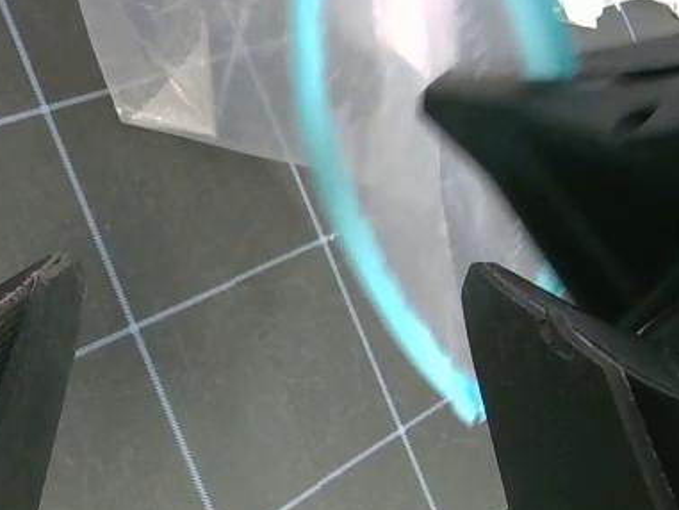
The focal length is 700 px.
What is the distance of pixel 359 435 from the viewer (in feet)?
1.197

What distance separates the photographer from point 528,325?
0.381 ft

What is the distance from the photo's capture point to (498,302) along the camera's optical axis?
132 millimetres

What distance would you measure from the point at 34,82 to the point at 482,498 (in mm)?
315

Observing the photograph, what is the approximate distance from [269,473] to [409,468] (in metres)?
0.079

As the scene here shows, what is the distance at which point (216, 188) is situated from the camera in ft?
1.125

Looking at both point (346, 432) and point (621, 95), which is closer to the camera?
point (621, 95)

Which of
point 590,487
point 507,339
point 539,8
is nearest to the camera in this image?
point 590,487

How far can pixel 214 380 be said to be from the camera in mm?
330

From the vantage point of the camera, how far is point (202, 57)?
344mm

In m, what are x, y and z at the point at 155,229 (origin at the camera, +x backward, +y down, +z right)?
(-0.325, -0.012, -0.086)

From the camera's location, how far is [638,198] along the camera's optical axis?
136 millimetres

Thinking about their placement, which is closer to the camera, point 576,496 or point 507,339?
point 576,496

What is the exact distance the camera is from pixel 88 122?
31.5 cm

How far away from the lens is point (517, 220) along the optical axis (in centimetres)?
17.0

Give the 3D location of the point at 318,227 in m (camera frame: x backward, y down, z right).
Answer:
(-0.369, -0.015, -0.012)

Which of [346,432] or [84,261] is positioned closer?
[84,261]

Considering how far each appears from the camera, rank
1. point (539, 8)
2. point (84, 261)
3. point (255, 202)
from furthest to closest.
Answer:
1. point (255, 202)
2. point (84, 261)
3. point (539, 8)

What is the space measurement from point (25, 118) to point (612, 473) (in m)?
0.287

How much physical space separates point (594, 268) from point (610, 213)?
0.59 inches

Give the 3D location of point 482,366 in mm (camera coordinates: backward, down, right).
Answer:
(-143, 22, 28)

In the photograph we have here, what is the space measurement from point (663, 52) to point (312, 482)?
0.271 m

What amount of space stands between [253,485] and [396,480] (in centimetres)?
7.9
